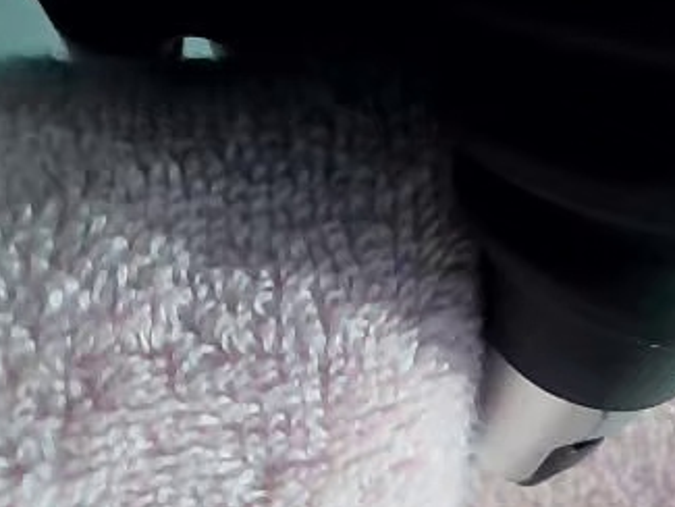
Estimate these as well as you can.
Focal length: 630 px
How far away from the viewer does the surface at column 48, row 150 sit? 3.5in
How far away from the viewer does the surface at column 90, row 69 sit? 3.7in
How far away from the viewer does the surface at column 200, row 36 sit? 3.9in
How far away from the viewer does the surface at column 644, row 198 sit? 2.7in
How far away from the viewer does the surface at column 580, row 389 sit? 2.7in
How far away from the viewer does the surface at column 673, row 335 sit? 2.9in
